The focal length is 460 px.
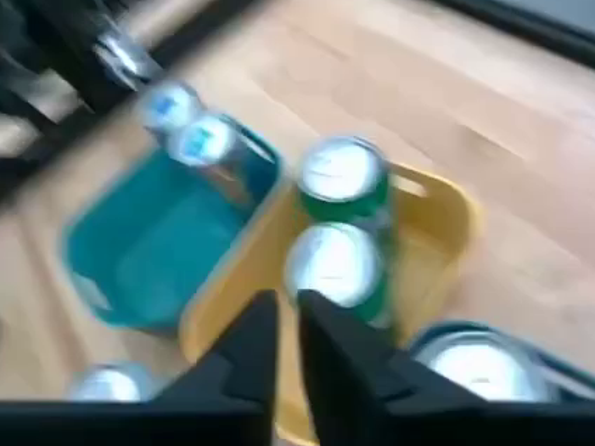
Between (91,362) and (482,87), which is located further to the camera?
(482,87)

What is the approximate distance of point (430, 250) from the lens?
38.1 centimetres

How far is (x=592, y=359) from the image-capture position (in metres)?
0.326

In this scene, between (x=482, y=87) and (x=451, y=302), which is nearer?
(x=451, y=302)

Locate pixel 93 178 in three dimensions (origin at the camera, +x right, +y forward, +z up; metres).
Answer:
(-0.254, 0.538, 0.055)

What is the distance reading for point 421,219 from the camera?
0.380 m

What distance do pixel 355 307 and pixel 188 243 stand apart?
0.246 metres

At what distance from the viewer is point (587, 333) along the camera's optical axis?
13.19 inches

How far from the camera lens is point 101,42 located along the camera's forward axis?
0.537 metres

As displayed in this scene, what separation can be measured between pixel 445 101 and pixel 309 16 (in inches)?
8.96

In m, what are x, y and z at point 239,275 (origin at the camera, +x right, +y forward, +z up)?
(-0.046, 0.351, -0.041)

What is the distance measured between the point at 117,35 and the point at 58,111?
13.2 centimetres

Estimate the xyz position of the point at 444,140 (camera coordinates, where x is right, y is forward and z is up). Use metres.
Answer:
(0.133, 0.440, 0.076)

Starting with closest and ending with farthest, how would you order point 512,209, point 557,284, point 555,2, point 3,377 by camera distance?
point 557,284 → point 512,209 → point 3,377 → point 555,2

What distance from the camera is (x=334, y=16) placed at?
0.569 m

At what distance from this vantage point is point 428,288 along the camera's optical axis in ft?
1.198

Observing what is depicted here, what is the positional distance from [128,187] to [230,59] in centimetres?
24.5

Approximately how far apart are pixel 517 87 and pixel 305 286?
12.50 inches

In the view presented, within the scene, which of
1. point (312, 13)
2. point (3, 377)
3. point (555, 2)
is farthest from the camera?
point (312, 13)

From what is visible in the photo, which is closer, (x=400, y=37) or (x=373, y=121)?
(x=373, y=121)

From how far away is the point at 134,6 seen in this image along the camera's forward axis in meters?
0.695

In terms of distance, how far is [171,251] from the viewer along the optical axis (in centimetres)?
45.1

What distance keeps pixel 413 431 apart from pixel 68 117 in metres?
0.642
